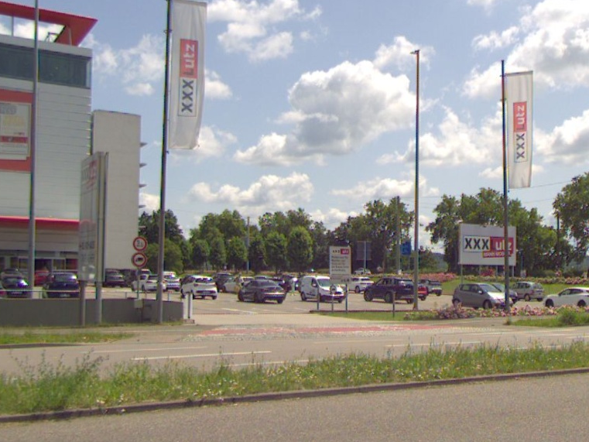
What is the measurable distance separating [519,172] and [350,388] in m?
28.0

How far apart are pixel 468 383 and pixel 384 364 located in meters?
1.12

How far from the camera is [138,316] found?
89.0 feet

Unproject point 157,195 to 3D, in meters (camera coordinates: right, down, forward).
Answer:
(-4.70, -0.83, 26.86)

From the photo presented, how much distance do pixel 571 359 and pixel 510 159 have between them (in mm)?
25128

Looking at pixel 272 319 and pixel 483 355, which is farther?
pixel 272 319

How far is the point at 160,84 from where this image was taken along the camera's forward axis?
27.0 metres

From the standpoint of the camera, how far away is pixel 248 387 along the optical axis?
8029 millimetres

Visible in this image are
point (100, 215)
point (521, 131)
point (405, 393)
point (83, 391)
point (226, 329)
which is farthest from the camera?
point (521, 131)

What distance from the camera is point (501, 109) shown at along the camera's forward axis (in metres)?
34.7

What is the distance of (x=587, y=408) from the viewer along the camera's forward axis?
7.42 m

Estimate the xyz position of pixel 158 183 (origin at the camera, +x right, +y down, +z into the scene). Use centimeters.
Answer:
(-464, -124, 2684)

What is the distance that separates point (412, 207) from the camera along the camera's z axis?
40.3 meters

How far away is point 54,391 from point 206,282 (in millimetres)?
44093

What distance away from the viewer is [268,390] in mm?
8171

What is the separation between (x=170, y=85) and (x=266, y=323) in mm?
8692

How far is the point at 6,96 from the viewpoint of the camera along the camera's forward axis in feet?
267

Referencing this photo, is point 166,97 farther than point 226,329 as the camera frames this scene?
Yes

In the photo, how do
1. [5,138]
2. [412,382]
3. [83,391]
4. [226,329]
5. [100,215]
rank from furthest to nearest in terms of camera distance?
[5,138], [100,215], [226,329], [412,382], [83,391]

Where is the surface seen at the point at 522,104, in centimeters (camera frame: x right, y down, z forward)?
(1043, -508, 3439)

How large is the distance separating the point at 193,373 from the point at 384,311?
23.6 meters

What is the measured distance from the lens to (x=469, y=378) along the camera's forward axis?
9.21m

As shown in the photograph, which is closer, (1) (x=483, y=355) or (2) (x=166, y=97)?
(1) (x=483, y=355)
